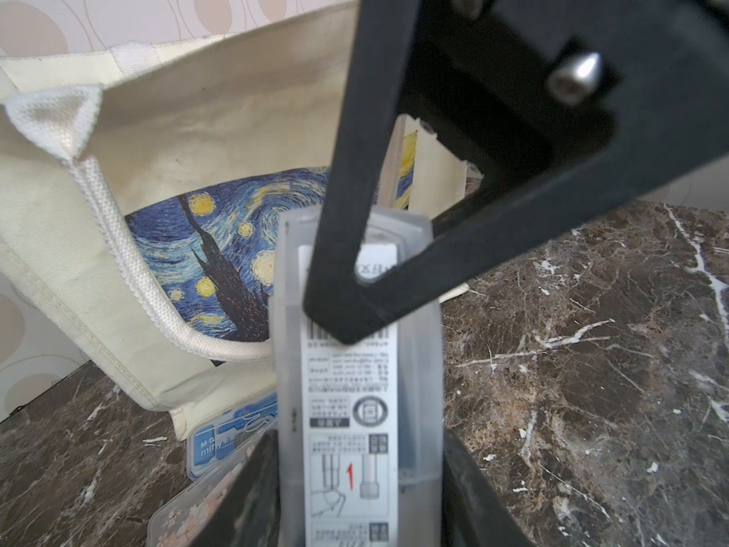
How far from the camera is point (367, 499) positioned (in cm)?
7.1

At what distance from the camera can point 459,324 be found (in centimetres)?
35.6

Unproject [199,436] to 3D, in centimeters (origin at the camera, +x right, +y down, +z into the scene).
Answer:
(-15.6, 14.4, 28.5)

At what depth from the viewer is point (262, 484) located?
72 millimetres

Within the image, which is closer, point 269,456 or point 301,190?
point 269,456

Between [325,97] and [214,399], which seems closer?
[325,97]

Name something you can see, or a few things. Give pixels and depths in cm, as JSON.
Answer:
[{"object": "frosted compass case", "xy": [349, 379], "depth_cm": 7.2}]

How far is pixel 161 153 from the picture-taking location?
0.181m

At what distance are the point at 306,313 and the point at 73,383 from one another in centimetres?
48.7

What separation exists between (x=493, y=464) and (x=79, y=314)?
0.322m

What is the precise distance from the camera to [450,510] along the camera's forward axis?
0.075 meters

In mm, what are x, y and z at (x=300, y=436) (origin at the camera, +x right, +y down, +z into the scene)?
(-16, 37, 74)

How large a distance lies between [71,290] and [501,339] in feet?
1.208

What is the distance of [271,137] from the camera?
19.8 cm

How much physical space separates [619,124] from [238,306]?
0.262 m

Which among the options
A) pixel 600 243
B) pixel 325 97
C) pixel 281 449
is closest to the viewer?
pixel 281 449

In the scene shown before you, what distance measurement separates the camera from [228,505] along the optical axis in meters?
0.065

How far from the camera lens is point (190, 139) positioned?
180 millimetres
